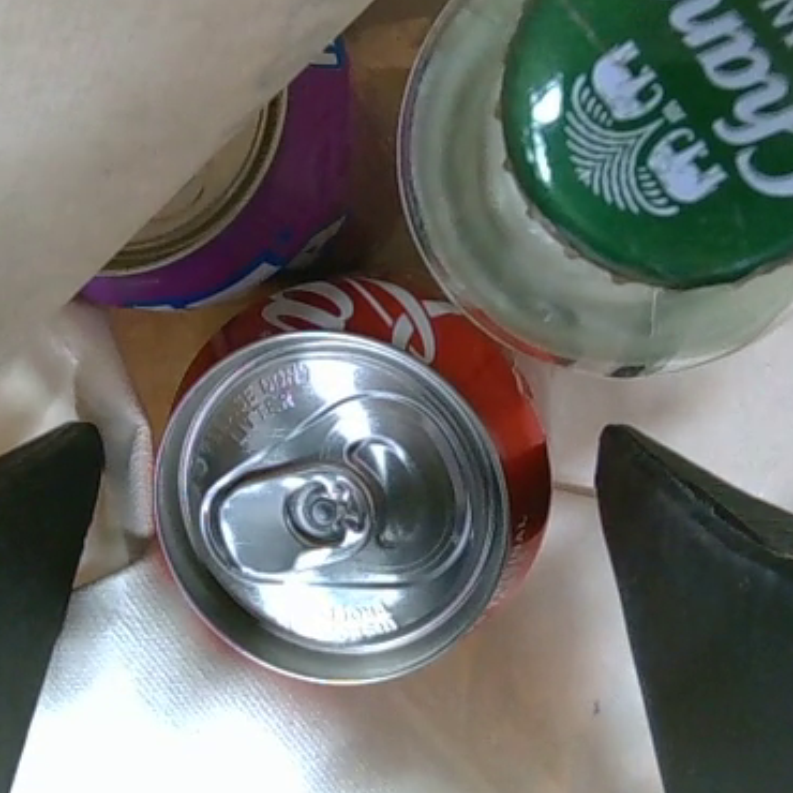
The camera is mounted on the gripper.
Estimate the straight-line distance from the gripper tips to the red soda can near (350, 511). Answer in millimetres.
26 millimetres

